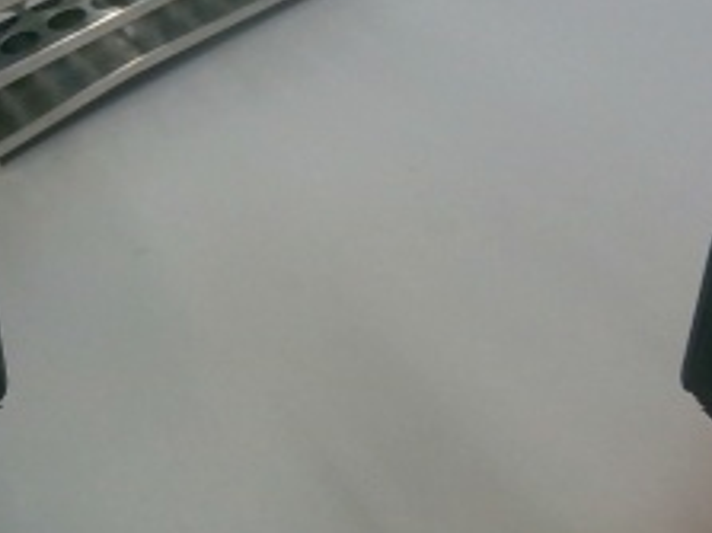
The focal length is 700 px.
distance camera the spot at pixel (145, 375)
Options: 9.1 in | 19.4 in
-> 9.1 in
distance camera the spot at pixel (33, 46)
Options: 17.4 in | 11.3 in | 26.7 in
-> 11.3 in
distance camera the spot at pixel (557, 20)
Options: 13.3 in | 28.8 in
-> 13.3 in
